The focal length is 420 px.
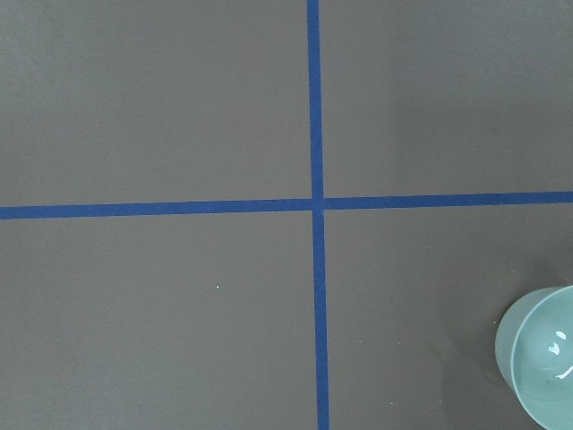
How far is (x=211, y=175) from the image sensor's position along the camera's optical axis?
354mm

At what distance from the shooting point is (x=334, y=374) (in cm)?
36.0

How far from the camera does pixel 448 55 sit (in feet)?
1.183

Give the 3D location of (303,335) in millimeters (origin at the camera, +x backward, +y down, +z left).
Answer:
(-358, 102, -14)

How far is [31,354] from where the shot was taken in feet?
1.145

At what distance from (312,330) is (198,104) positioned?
21.6 centimetres

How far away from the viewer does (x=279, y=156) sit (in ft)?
1.167

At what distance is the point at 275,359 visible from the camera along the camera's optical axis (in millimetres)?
358

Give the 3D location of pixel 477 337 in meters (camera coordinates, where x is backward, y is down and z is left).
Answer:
(-0.365, 0.106, -0.168)

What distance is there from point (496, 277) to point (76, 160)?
0.375 m

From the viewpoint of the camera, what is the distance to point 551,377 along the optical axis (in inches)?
14.29

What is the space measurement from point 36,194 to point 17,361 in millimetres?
142

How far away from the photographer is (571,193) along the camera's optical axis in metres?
0.366

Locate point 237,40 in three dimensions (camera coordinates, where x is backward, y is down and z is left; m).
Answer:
(-0.353, -0.150, 0.041)

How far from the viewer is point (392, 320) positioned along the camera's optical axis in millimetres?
361

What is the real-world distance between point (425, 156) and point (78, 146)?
29.6 centimetres

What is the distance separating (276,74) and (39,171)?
0.215m

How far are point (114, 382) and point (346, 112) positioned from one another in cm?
30.4
